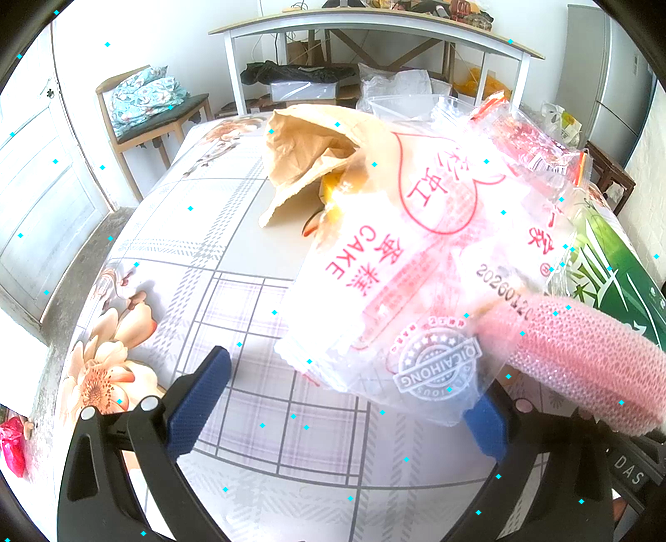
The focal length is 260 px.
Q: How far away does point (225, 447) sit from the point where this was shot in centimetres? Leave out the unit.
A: 9.1
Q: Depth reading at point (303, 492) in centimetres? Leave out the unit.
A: 8.1
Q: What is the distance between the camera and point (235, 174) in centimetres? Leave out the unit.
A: 21.5
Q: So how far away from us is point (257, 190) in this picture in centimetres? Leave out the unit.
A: 19.7
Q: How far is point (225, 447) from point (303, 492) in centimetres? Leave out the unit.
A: 4.0
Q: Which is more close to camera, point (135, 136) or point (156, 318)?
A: point (156, 318)
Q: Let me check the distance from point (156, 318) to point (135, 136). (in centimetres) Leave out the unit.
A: 107.9
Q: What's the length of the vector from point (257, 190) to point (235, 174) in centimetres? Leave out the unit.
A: 4.3
